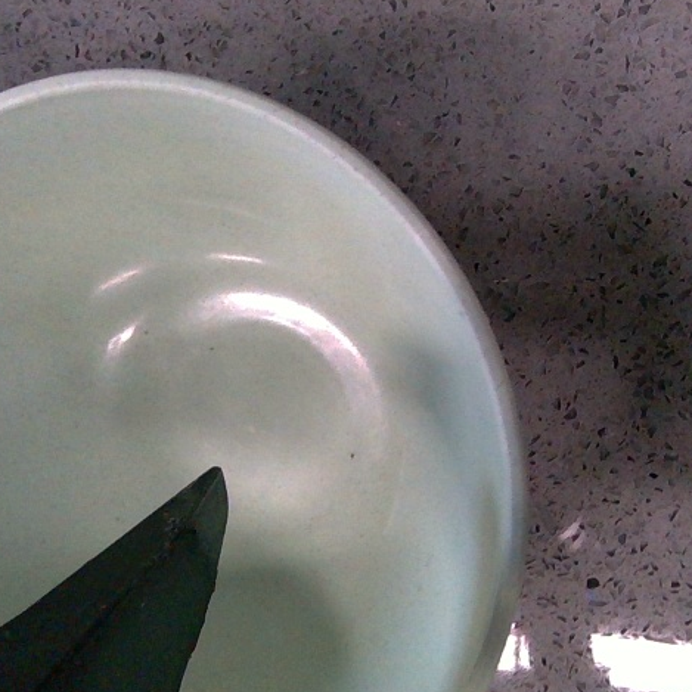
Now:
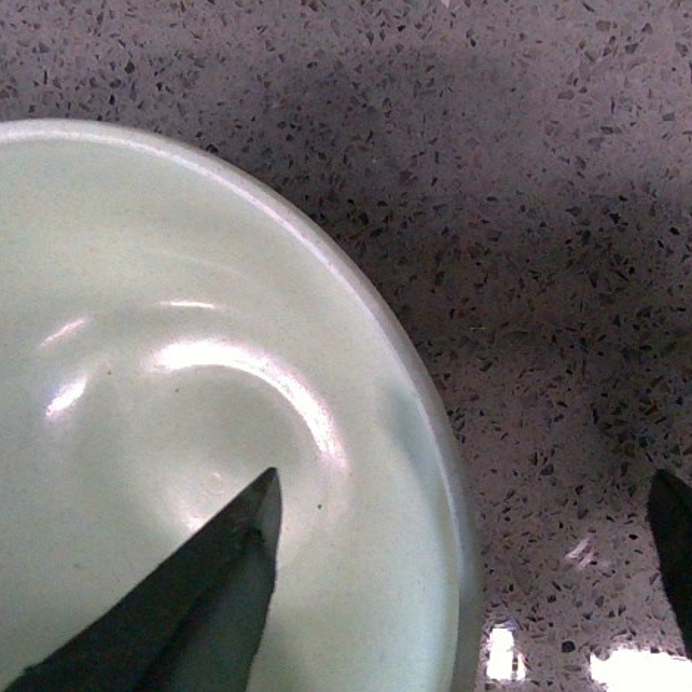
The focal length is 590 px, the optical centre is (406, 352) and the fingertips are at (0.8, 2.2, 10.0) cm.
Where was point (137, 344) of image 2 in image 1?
[173, 303]
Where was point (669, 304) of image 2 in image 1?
[683, 253]
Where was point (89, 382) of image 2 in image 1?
[126, 342]
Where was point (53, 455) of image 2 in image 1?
[94, 412]
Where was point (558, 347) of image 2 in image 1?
[579, 296]
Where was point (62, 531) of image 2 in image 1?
[103, 486]
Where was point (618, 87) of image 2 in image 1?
[633, 47]
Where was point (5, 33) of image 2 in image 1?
[36, 8]
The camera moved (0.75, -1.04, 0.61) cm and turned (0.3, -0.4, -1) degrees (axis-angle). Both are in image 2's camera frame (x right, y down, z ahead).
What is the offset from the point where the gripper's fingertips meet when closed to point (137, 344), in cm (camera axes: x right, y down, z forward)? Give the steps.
In image 1: (173, 303)
Lens distortion: small
Without the rotation = (173, 303) rotated by (-0.3, 0.4, 1) degrees = (179, 302)
Disparity in x = 179 − 137 = 42 px
Pixels from centre = 179 − 406 = -227 px
Depth = (focal length × move right − pixels from centre × move ahead) ÷ disparity = (590 × 0.75 − (-227) × 0.61) ÷ 42 = (442.5 − (-138.47)) ÷ 42 = 580.97 ÷ 42 = 13.8 cm
Right of the camera = (x − centre x) × depth ÷ focal length = (137 − 406) × 13.8 ÷ 590 = -6.3 cm
Down from the camera = (y − centre y) × depth ÷ focal length = (344 − 352) × 13.8 ÷ 590 = -0.2 cm
From the fingertips = (right, down, depth) − fingertips = (-6.3, -0.2, 13.8) − (0.8, 2.2, 10.0) = (-7.1, -2.4, 3.8) cm
Between the fingers? no
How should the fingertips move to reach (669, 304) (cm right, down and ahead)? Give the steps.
In image 1: (683, 253)
Lens distortion: small
Without the rotation = (683, 253) rotated by (-0.3, 0.4, 1) degrees = (689, 261)
Disparity in y = 261 − 304 = -43 px
Pixels from centre = 261 − 352 = -91 px
Depth = (focal length × move down − pixels from centre × move ahead) ÷ disparity = (590 × (-1.04) − (-91) × 0.61) ÷ (-43) = (-613.6 − (-55.51)) ÷ (-43) = -558.09 ÷ (-43) = 13.0 cm
Right of the camera = (x − centre x) × depth ÷ focal length = (669 − 406) × 13.0 ÷ 590 = 5.8 cm
Down from the camera = (y − centre y) × depth ÷ focal length = (304 − 352) × 13.0 ÷ 590 = -1.1 cm
From the fingertips = (right, down, depth) − fingertips = (5.8, -1.1, 13.0) − (0.8, 2.2, 10.0) = (5.0, -3.3, 3.0) cm
Between the fingers? no
